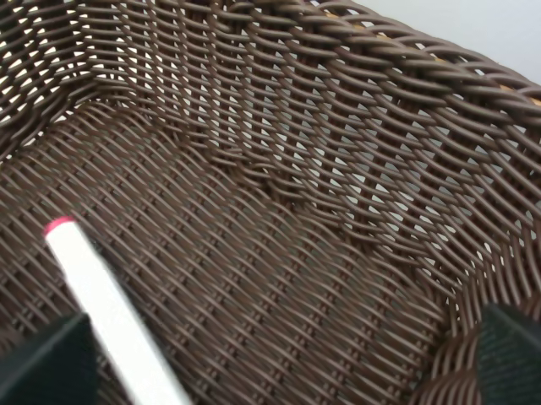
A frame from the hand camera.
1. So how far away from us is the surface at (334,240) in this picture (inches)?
12.6 in
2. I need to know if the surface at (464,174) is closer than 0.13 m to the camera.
no
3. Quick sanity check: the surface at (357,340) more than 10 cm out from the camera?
yes
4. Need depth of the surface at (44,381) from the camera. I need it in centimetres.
9.5 cm
